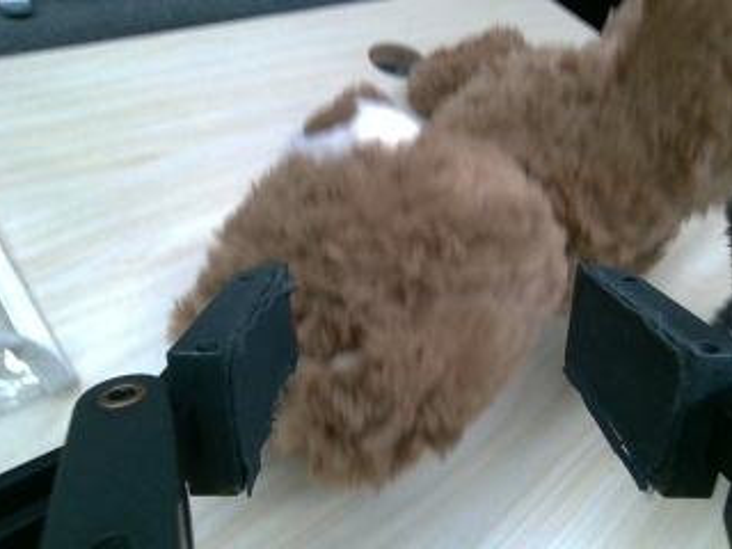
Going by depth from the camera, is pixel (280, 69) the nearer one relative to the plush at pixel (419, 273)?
No
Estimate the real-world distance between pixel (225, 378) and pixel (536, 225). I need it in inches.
4.3 in
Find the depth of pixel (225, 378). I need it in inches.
2.8 in
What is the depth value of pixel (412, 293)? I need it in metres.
0.145 m
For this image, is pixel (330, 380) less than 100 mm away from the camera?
No
